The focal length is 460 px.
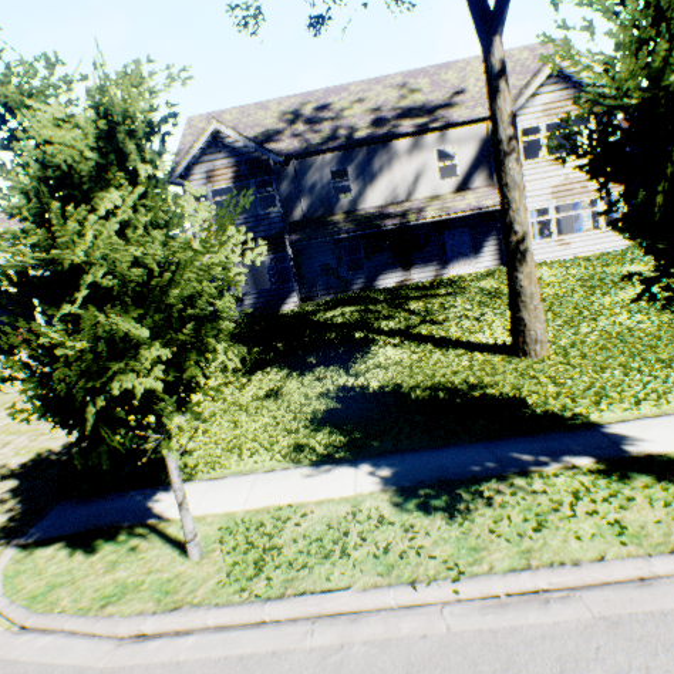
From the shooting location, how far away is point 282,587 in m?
5.30

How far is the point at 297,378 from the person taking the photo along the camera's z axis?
478 inches

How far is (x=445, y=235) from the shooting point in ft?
70.8

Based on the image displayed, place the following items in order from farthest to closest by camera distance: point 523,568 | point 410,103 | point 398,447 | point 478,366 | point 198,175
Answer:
point 410,103 → point 198,175 → point 478,366 → point 398,447 → point 523,568

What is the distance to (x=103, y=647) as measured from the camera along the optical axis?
5.04 m

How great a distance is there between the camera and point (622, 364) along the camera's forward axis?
974 centimetres

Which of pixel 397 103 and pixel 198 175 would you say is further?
pixel 397 103

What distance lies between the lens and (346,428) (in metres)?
9.32

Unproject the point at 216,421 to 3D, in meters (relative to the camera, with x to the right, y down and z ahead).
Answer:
(-2.84, 1.96, 10.82)

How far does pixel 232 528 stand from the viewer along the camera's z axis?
6647 mm

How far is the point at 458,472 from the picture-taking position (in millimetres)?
7065

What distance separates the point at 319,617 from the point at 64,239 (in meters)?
4.64

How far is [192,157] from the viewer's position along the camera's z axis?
64.8 feet

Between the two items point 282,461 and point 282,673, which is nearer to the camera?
point 282,673

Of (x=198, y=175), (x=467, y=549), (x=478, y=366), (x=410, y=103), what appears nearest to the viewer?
(x=467, y=549)

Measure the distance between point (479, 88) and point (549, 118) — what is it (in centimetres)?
446

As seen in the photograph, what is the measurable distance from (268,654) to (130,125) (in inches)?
221

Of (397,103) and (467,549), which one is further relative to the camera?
(397,103)

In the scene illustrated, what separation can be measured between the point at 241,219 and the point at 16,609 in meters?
17.4

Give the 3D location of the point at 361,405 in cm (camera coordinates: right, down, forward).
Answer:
(54, 149, 1013)

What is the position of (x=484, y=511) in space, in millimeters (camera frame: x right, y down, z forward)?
(1867, 2193, 5943)

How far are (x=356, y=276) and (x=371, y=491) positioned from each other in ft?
52.6

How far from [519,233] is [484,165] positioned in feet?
39.3
